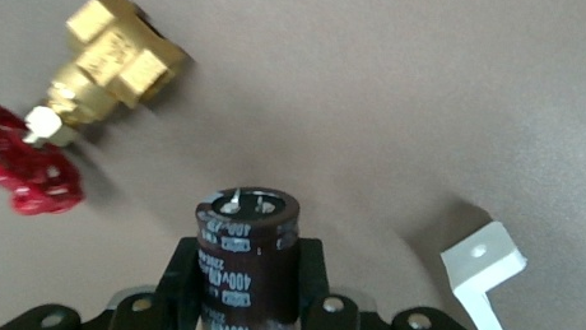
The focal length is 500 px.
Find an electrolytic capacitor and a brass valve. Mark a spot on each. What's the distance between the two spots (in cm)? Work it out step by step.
Electrolytic capacitor: pixel (246, 275), depth ≈ 13.0 cm
Brass valve: pixel (112, 70), depth ≈ 16.5 cm
Difference across the image ≈ 7.3 cm
Depth difference = 16.5 - 13.0 = 3.5 cm
Straight-line distance = sqrt(difference across the image^2 + depth difference^2) = sqrt(7.3^2 + 3.5^2) = 8.1 cm
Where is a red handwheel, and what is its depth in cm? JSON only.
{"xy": [7, 165], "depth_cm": 15.3}
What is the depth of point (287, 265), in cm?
13.5
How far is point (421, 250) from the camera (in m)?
0.19
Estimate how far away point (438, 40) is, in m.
0.18
